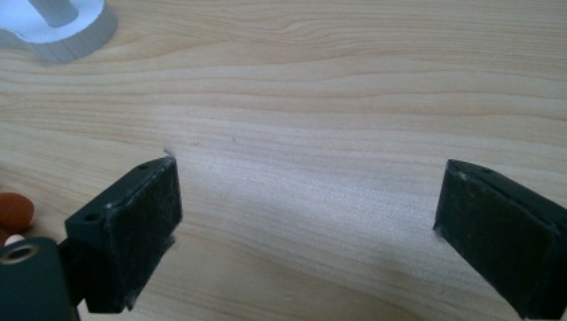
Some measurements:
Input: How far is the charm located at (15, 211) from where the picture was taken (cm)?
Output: Estimated at 12.0 cm.
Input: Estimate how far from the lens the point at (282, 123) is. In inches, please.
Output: About 6.0 in.
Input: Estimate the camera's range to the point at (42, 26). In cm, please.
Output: 18.8 cm, roughly.
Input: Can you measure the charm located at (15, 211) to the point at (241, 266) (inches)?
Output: Estimated: 3.8 in.
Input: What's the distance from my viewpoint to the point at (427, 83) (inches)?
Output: Looks like 6.3 in.
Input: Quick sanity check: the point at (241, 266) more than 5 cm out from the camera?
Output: yes
